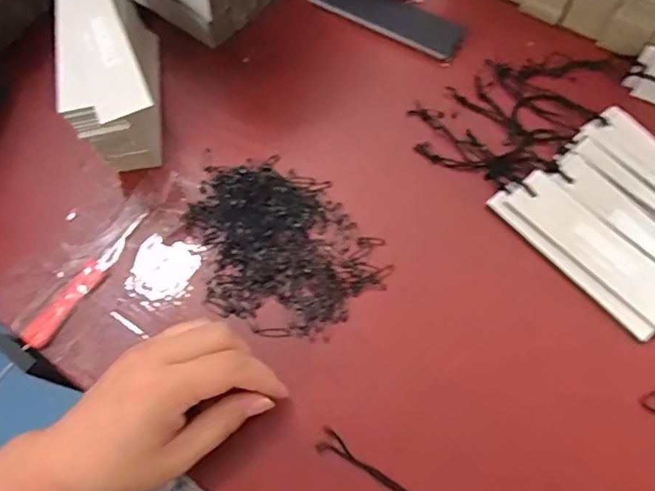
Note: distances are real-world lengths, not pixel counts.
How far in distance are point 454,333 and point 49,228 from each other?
10.93 inches

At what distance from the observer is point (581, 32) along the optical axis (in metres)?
0.466

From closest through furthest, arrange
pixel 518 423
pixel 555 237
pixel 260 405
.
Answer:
pixel 260 405 → pixel 518 423 → pixel 555 237

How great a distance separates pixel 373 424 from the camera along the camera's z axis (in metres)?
0.334

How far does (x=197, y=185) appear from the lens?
404mm

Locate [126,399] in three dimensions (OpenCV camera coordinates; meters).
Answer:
(-0.100, 0.076, 0.280)

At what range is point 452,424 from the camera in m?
0.342

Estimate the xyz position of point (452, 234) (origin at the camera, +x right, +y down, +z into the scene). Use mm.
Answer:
(83, -7, 389)

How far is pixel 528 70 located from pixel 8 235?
39.9cm

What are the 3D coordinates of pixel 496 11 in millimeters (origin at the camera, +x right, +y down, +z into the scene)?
(141, -197, 491)

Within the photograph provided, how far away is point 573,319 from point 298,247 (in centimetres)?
17.9

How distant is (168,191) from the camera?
1.324 ft

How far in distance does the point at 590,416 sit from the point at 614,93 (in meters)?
0.246

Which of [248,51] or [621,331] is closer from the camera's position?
[621,331]

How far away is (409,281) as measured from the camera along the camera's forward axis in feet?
1.227

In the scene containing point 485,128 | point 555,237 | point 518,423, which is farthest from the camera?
point 485,128

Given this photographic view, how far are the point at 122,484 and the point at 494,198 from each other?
0.286m

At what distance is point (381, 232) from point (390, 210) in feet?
0.060

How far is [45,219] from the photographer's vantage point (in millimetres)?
386

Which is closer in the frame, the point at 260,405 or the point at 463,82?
the point at 260,405

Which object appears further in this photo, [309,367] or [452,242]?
[452,242]

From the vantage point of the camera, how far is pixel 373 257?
380 millimetres

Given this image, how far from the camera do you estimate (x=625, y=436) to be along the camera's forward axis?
0.338 m
